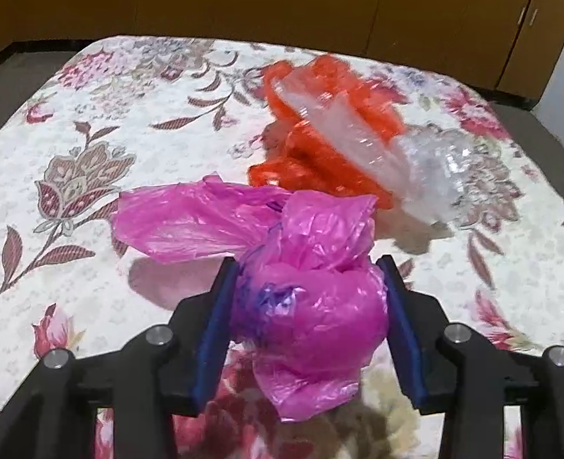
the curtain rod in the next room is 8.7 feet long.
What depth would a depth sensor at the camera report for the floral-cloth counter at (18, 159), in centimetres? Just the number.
22.5

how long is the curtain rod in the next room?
the curtain rod is 8.7 feet long.

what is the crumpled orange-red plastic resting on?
a floral tablecloth

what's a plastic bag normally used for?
it's used for carrying or holding things.

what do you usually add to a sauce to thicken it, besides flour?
cornstarch

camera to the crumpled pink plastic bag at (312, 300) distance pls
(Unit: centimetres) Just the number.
9.5

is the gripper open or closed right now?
open

